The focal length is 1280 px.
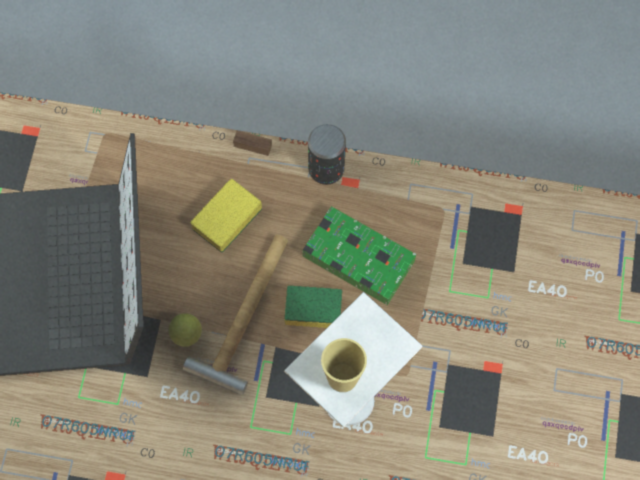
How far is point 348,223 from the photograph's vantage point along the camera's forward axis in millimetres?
2256

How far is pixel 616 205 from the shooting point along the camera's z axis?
231.2cm

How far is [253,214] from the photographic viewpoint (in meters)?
2.28

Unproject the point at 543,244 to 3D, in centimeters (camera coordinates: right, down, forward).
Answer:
(39.7, 0.8, 228.5)

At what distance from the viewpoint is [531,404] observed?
2.18 meters

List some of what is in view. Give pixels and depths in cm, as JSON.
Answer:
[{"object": "ball", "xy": [185, 330], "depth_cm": 216.7}, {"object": "sponge", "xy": [226, 215], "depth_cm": 226.3}]

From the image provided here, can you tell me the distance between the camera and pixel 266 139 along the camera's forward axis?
2.33 meters

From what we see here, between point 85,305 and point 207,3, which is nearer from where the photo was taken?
point 85,305

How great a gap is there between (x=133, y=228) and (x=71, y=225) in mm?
248

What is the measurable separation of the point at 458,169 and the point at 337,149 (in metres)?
0.25

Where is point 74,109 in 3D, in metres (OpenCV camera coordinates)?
(-0.454, -0.241, 2.375)

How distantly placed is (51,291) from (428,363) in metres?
0.67

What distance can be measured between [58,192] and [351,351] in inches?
28.14

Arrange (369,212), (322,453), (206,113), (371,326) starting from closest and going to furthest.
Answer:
(371,326) → (322,453) → (369,212) → (206,113)

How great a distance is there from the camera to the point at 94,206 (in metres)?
2.29

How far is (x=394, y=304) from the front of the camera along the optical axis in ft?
7.36

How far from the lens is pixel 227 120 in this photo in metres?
3.15

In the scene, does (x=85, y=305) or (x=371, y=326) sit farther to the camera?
(x=85, y=305)
